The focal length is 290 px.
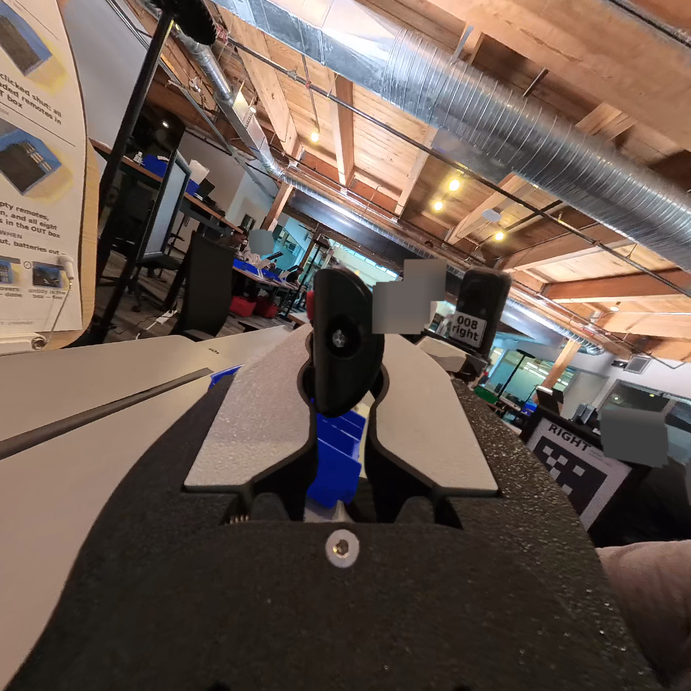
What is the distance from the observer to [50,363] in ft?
1.509

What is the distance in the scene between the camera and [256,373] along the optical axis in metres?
0.095

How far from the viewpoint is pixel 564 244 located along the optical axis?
4250 millimetres

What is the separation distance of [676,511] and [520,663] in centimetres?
144.6

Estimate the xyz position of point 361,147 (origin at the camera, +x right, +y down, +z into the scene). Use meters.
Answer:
(0.267, -3.374, 4.937)

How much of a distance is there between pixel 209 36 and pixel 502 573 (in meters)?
2.333

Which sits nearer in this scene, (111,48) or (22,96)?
(22,96)

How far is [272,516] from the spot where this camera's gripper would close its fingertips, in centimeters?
9.8

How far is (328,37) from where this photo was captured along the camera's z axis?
81.62 inches

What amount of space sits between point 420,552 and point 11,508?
0.395 meters

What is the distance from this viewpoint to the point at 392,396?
8.7 cm

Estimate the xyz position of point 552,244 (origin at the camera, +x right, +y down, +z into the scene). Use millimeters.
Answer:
(3274, -1596, 4582)

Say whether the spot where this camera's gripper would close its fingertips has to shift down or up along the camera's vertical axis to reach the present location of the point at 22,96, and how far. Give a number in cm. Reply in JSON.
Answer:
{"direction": "up", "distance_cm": 20.0}

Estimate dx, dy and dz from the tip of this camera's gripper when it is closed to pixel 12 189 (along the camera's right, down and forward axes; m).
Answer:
(-0.280, -0.123, 0.100)

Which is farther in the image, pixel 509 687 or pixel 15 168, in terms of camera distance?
pixel 15 168

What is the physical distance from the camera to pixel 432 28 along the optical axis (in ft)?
8.298

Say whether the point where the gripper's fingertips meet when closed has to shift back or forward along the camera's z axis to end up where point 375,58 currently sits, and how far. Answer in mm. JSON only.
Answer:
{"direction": "forward", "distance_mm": 1901}

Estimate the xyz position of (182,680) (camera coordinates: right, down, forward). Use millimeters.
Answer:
(-21, 42, 37)

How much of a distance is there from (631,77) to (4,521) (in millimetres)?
2903

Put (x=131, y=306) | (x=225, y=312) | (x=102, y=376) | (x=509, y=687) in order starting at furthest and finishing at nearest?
(x=131, y=306), (x=225, y=312), (x=102, y=376), (x=509, y=687)

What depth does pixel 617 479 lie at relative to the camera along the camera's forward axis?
2.153ft

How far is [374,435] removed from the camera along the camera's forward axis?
75 mm

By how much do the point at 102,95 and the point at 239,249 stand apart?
8.380 ft

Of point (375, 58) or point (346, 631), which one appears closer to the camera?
point (346, 631)

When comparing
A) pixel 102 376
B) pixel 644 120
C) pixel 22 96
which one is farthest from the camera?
pixel 644 120

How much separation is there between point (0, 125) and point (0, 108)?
1.2 cm

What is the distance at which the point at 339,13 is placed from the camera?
2.012m
